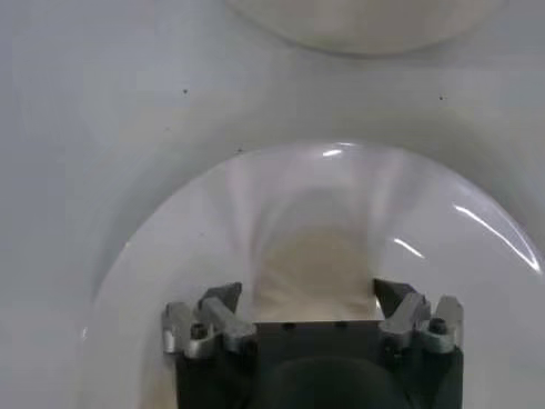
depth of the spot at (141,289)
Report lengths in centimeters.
Close to 23.7 centimeters.
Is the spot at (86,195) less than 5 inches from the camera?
No.
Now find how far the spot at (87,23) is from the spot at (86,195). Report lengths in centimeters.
Around 13.0 centimeters.
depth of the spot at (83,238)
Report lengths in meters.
0.266 meters.
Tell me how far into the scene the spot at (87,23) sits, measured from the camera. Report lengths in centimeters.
Estimated at 28.5 centimeters.
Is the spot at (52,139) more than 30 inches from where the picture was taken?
No.
